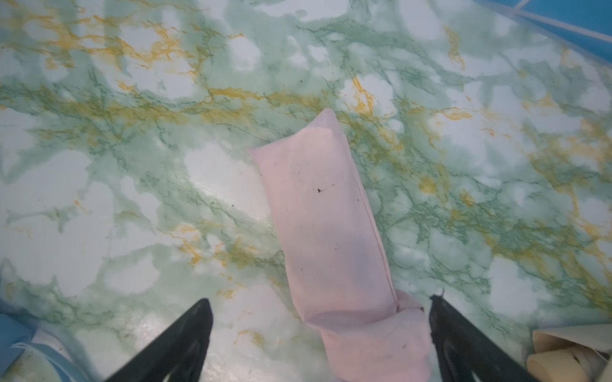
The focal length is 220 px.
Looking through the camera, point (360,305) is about 14.1 cm away.
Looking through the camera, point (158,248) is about 17.9 cm away.
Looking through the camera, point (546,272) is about 18.3 cm away.
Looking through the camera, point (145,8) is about 19.9 cm away.
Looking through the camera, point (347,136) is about 19.1 cm away.
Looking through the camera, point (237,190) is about 18.4 cm away.
